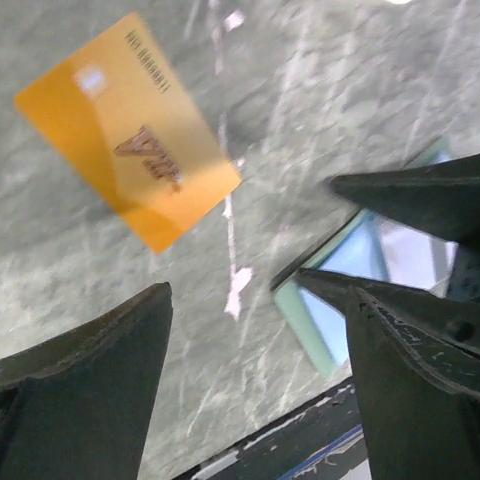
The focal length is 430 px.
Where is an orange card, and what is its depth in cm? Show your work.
Position in the image: (109, 107)
Edge pixels: (73, 55), (195, 222)
Span in pixels = sqrt((195 - 73)**2 + (222 - 55)**2) = 207 px
Physical span ~ 8.4 cm
Distance from the camera = focal length * physical span / span in pixels = 430 * 8.4 / 207 = 17.4 cm
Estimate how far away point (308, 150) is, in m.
0.227
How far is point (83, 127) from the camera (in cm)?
16.1
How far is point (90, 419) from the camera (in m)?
0.084
